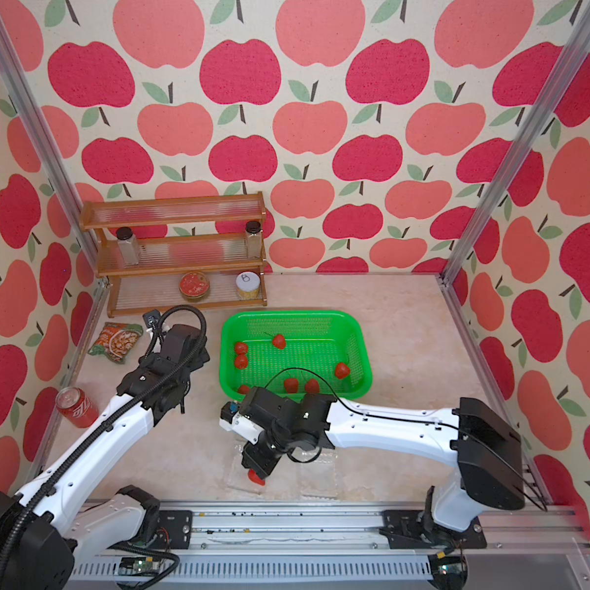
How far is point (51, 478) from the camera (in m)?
0.43
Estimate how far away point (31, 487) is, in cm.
42.3
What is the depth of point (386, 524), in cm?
75.9
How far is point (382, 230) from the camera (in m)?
1.15
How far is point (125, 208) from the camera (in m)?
1.00
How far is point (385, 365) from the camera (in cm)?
101.2
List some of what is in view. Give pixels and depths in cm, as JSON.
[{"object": "aluminium front rail", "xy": [290, 546], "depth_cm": 74.3}, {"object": "red round tin", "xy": [193, 286], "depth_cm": 114.0}, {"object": "yellow pull-tab can", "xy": [248, 283], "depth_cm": 112.5}, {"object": "wooden three-tier shelf", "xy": [180, 252], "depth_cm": 118.4}, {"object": "soup seasoning packet", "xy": [116, 340], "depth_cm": 104.2}]
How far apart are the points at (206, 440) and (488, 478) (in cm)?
60.9
